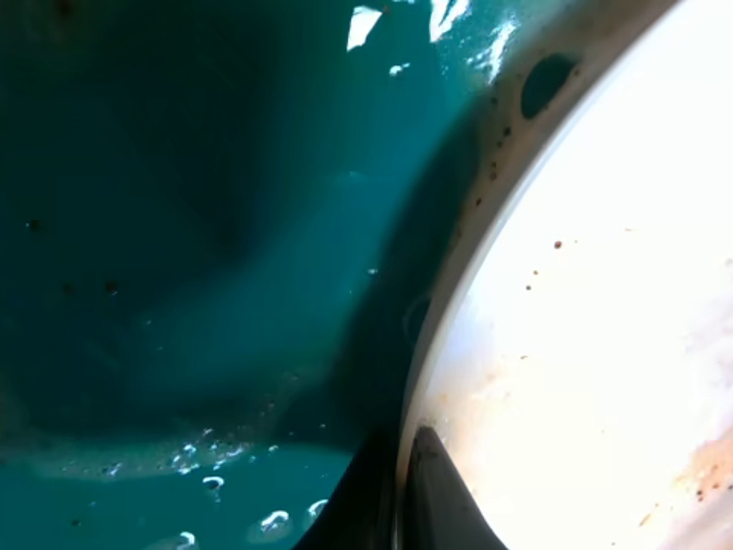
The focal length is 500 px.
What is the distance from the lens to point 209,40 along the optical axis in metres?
0.065

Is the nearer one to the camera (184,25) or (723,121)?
(184,25)

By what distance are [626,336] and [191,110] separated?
0.092 meters

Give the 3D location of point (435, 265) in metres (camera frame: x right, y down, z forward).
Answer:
(0.012, -0.002, 0.086)

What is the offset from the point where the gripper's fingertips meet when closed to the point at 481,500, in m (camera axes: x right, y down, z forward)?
(0.019, 0.014, 0.009)

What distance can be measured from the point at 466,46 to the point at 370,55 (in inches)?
0.60

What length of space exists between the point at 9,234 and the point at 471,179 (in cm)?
6.7

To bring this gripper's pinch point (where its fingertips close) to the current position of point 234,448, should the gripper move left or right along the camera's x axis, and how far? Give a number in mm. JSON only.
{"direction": "left", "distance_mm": 29}

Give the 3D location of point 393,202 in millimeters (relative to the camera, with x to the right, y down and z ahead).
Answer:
(4, -12, 81)

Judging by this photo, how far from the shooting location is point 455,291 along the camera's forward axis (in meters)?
0.088

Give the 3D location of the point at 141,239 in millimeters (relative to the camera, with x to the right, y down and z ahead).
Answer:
(-32, -5, 72)

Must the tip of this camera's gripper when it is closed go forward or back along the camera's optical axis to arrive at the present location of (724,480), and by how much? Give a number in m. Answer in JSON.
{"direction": "forward", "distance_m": 0.032}

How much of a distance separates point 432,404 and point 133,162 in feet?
0.207

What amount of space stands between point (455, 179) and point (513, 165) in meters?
0.010

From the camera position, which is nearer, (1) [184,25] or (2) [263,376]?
(1) [184,25]

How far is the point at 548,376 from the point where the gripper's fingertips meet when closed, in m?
0.034

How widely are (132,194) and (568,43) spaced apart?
0.070 metres

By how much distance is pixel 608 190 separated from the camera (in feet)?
0.288

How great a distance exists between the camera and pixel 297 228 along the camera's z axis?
0.078 m

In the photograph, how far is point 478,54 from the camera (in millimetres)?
76

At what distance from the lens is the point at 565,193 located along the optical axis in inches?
3.38

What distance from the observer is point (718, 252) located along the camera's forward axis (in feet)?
0.327

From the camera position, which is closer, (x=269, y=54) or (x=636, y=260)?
(x=269, y=54)

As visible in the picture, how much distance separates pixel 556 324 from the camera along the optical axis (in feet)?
0.312

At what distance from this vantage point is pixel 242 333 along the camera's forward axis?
8.0 centimetres
